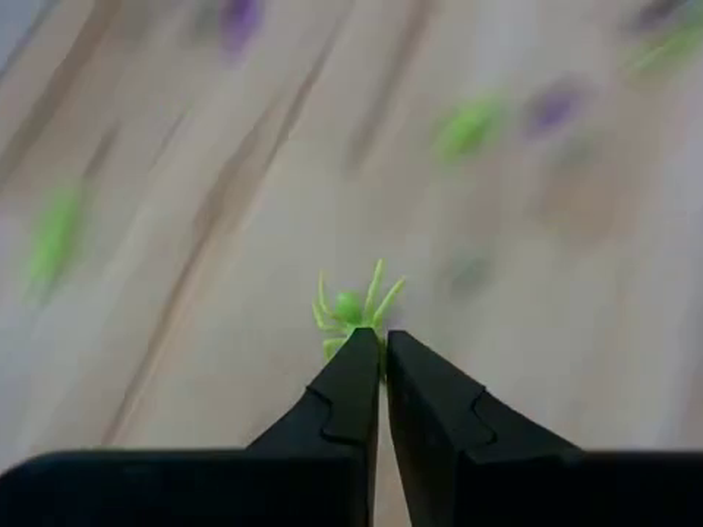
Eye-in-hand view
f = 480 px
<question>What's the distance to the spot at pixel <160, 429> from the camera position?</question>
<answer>20.8 cm</answer>
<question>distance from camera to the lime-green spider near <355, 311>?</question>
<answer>22.4 cm</answer>
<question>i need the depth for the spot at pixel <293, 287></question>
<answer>22.6 cm</answer>
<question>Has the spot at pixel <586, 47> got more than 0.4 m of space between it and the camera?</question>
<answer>no</answer>
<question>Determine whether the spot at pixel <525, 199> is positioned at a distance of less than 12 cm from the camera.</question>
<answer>no</answer>
